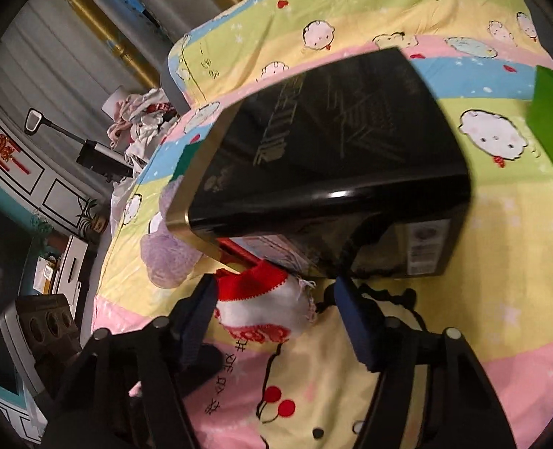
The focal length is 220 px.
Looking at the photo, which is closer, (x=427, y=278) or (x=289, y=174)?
(x=289, y=174)

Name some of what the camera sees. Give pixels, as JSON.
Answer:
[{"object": "bright green sheet", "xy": [550, 121]}, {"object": "purple mesh puff", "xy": [165, 252]}, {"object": "black cord", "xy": [382, 293]}]

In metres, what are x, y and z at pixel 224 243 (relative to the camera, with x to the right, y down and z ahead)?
(-0.027, 0.010, 0.113)

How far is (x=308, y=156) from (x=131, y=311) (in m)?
0.302

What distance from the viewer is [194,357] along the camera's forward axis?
76 mm

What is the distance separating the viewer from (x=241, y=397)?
0.412 ft

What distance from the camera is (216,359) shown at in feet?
0.318

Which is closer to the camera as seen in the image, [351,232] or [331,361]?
[351,232]

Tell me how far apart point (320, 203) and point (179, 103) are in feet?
2.138

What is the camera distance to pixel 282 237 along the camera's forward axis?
9.1 cm

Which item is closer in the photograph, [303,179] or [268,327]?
[303,179]

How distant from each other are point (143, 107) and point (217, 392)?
72.4 centimetres

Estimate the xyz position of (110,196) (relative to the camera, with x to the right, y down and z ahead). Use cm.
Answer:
(-158.7, -26.4, 168.4)

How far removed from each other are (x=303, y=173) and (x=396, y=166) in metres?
0.031

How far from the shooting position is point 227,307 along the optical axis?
0.127m

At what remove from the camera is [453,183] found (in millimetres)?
47

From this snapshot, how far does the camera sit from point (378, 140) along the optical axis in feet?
0.210

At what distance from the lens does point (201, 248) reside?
12.7 cm
